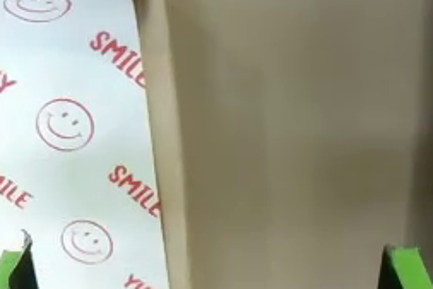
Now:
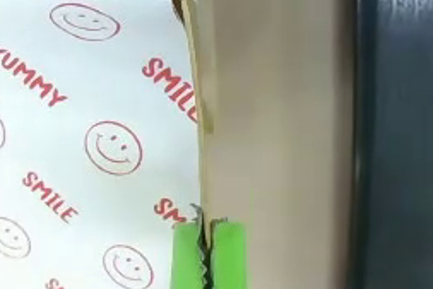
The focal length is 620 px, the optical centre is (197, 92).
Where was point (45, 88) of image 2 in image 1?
moved
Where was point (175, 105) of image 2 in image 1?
moved
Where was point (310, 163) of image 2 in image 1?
out of view
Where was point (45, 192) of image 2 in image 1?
moved
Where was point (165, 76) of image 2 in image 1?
moved
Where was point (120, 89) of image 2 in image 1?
moved
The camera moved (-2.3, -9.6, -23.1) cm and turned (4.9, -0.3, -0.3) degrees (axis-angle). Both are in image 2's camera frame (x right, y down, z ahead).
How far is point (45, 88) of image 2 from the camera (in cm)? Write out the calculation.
Same point in image 1: it moved, so can't triangulate
Depth ≈ 15.1 cm
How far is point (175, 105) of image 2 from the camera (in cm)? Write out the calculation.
Same point in image 1: it moved, so can't triangulate
Depth ≈ 15.0 cm
